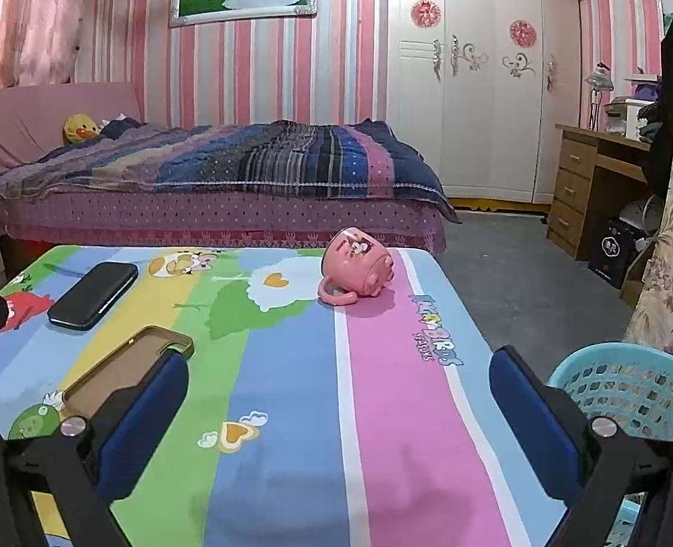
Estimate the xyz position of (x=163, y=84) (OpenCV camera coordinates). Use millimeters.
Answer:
(-1587, -1682, 2760)

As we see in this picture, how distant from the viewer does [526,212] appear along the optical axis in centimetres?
259.4

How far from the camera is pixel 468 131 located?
237.5 centimetres

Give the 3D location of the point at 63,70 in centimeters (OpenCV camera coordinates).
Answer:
(-197.1, -139.4, 179.5)

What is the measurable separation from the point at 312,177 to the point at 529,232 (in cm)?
172.0

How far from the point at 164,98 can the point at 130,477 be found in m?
3.537

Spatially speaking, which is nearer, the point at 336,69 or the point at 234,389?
the point at 234,389

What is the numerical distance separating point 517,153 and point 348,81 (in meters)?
1.499

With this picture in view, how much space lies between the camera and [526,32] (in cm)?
201.7

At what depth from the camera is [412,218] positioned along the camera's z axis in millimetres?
1194

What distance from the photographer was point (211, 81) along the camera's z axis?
2.775 metres

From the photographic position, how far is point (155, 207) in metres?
1.208

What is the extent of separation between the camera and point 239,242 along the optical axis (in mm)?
1255

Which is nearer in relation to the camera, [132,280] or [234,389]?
[234,389]

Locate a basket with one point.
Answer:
(652, 406)

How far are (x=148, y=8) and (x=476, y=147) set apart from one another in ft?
10.347

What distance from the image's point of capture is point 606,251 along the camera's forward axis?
1.575 m

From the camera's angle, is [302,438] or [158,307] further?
[158,307]
